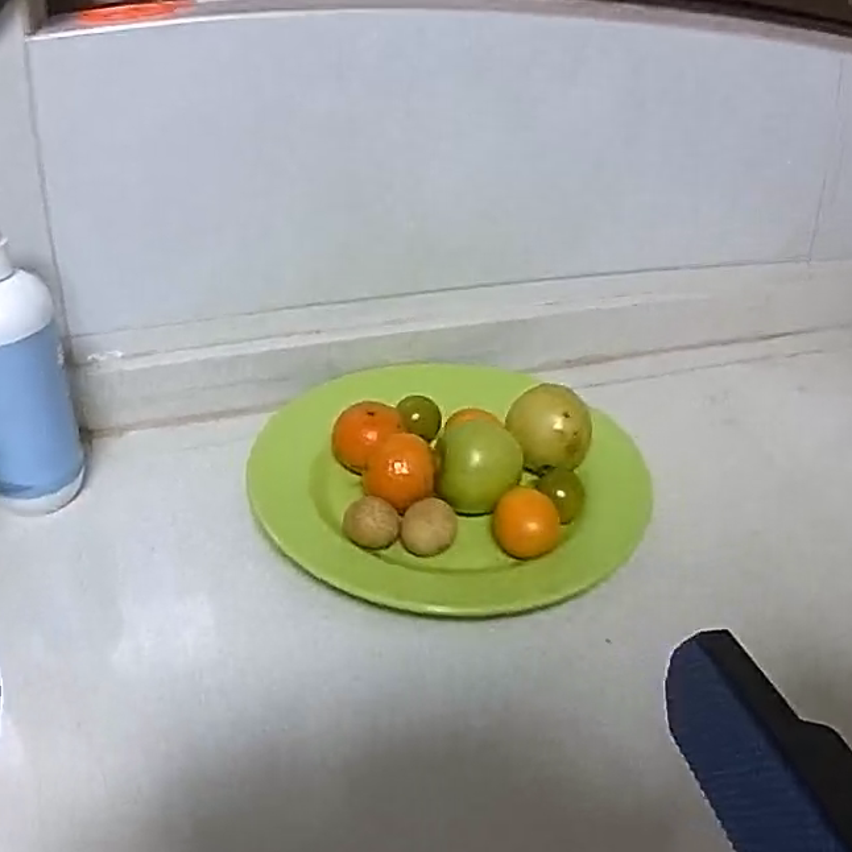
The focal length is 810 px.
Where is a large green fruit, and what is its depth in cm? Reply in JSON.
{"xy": [482, 464], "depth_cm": 40.3}
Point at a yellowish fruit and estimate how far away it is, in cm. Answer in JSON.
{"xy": [551, 427], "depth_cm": 42.7}
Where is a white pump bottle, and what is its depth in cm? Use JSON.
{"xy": [12, 380], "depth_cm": 38.8}
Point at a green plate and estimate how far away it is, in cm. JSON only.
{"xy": [607, 553], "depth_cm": 37.9}
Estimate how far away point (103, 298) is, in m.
0.479
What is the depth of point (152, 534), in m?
0.425
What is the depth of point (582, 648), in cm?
35.0
